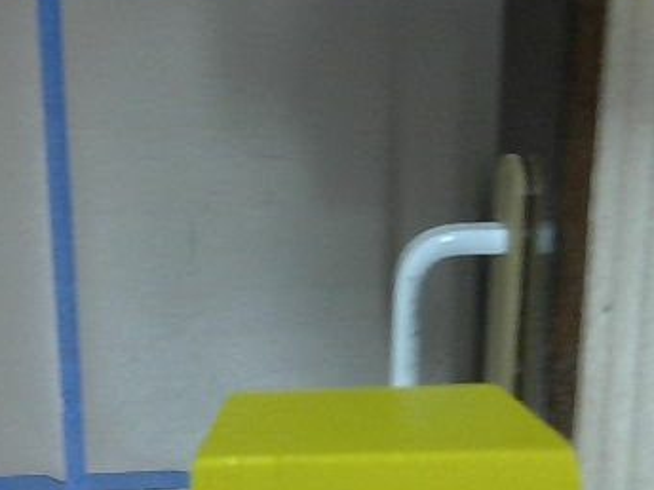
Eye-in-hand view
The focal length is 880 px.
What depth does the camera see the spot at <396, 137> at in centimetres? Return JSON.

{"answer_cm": 40.1}

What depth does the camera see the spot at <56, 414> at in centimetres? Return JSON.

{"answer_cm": 41.8}

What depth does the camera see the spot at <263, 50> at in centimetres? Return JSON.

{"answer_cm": 39.0}

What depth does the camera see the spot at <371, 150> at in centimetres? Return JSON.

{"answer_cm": 40.1}

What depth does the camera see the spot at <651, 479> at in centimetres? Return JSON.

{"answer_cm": 30.3}

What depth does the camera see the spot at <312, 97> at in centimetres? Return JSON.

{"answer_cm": 39.5}

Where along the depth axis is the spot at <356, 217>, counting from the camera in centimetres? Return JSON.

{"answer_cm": 40.7}

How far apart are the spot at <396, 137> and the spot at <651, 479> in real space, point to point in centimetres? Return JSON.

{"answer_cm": 17.9}

